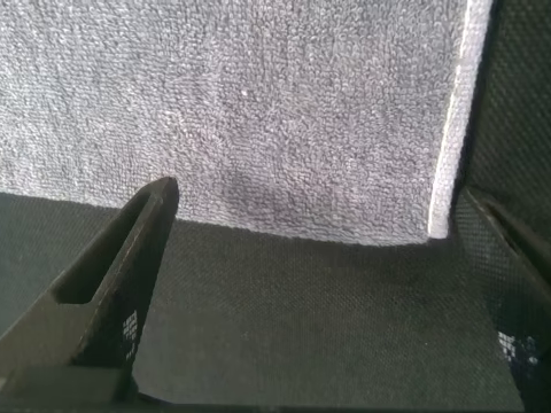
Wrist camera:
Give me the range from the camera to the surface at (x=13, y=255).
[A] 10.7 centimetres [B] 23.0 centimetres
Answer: B
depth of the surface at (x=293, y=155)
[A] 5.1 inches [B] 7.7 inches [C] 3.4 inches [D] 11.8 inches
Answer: A
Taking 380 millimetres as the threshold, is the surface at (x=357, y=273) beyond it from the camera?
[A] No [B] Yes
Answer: A
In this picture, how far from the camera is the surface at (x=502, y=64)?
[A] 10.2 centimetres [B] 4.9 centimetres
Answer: A
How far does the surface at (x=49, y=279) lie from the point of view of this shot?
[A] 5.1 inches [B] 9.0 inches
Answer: B
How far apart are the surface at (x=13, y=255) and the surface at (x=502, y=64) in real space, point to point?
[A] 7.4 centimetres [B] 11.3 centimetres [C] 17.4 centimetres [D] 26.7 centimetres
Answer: D
